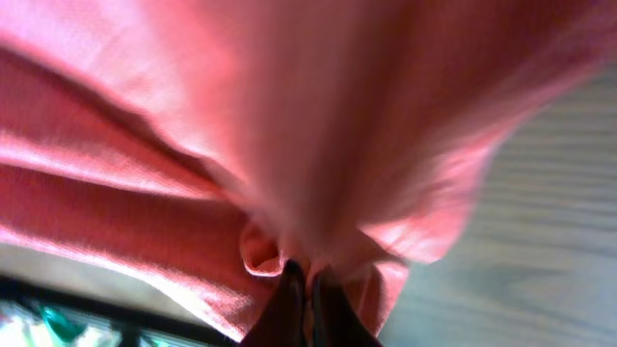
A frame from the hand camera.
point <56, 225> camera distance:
15.3 cm
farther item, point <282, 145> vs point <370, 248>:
point <370, 248>
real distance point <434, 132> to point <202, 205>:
10.9 cm
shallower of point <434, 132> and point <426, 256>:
point <434, 132>
